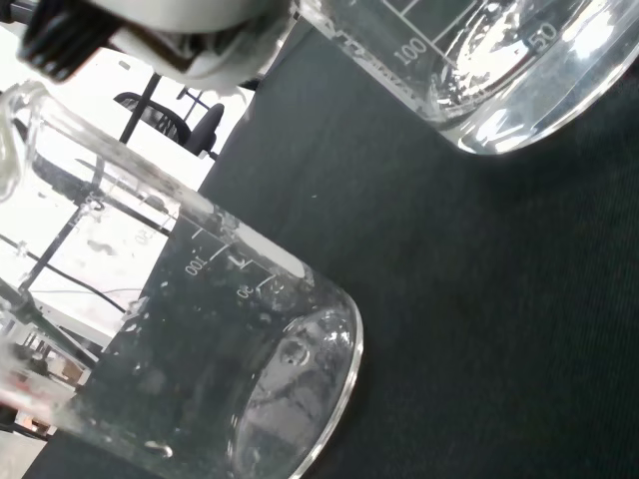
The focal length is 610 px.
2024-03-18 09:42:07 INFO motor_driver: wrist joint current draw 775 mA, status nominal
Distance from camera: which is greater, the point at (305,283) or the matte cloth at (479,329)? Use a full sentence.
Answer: Between the point at (305,283) and the matte cloth at (479,329), the more distant from the lens is the point at (305,283).
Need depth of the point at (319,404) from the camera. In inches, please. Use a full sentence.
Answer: The point at (319,404) has a depth from the camera of 5.6 in.
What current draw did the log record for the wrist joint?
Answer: 775 mA
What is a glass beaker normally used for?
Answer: Holding, mixing and roughly measuring liquids
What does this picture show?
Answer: Two clear beakers with white markings are seen at a tilt against a dark surface, with part of a white and black gripper at the top and a bright room behind.
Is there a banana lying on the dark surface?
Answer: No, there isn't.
